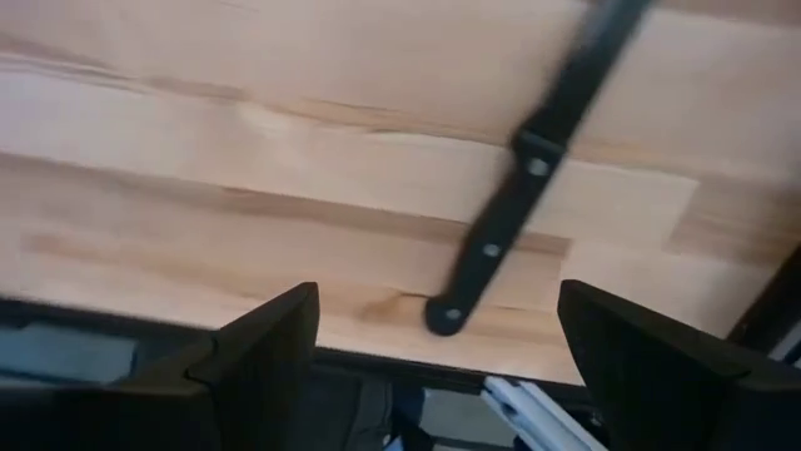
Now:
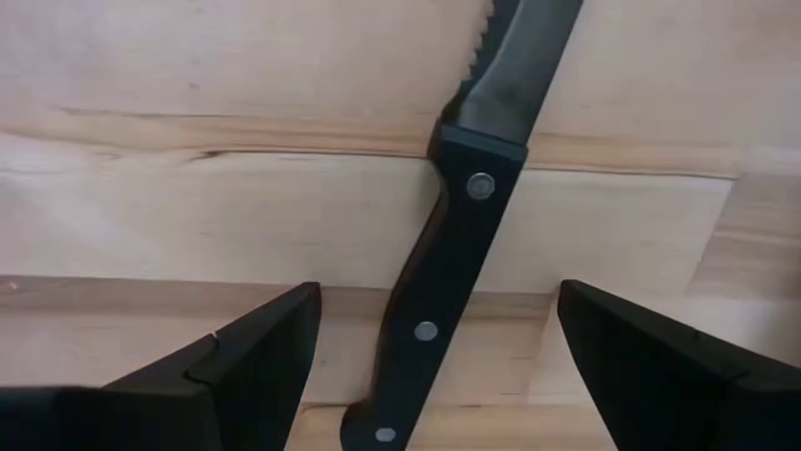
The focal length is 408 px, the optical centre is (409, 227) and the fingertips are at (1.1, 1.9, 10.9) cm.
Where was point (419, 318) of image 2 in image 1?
[486, 243]
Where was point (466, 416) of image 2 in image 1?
[505, 313]
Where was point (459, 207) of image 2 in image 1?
[521, 178]
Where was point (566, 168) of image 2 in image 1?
[593, 160]
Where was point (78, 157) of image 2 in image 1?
[302, 124]
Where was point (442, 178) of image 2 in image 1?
[515, 160]
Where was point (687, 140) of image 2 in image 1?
[672, 152]
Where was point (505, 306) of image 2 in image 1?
[543, 240]
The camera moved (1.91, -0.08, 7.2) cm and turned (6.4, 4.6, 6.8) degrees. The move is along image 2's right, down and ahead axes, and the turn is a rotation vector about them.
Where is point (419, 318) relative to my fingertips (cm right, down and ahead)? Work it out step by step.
Match in image 1: (486, 243)
Lens distortion: small
Without the rotation = (486, 243) rotated by (-6.4, -4.6, -6.8) degrees = (457, 281)
Disparity in x = 457 - 419 = 38 px
Pixels from centre = 457 - 409 = 48 px
Depth = (focal length * move right - pixels from centre * move ahead) / disparity = (408 * 1.91 - 48 * 7.2) / 38 = (779.28 - 345.6) / 38 = 433.68 / 38 = 11.4 cm
Right of the camera = (x - centre x) * depth / focal length = (419 - 409) * 11.4 / 408 = 0.3 cm
Down from the camera = (y - centre y) * depth / focal length = (318 - 227) * 11.4 / 408 = 2.5 cm
From the fingertips = (right, down, depth) - fingertips = (0.3, 2.5, 11.4) - (1.1, 1.9, 10.9) = (-0.8, 0.6, 0.5) cm
Between the fingers? yes
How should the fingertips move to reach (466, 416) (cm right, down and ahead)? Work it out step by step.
Match in image 1: (505, 313)
Lens distortion: small
Without the rotation = (505, 313) rotated by (-6.4, -4.6, -6.8) degrees = (486, 350)
Disparity in y = 350 - 416 = -66 px
Pixels from centre = 350 - 227 = 123 px
Depth = (focal length * move down - pixels from centre * move ahead) / disparity = (408 * (-0.08) - 123 * 7.2) / (-66) = (-32.64 - 885.6) / (-66) = -918.24 / (-66) = 13.9 cm
Right of the camera = (x - centre x) * depth / focal length = (466 - 409) * 13.9 / 408 = 1.9 cm
Down from the camera = (y - centre y) * depth / focal length = (416 - 227) * 13.9 / 408 = 6.4 cm
From the fingertips = (right, down, depth) - fingertips = (1.9, 6.4, 13.9) - (1.1, 1.9, 10.9) = (0.8, 4.5, 3.0) cm
Between the fingers? no
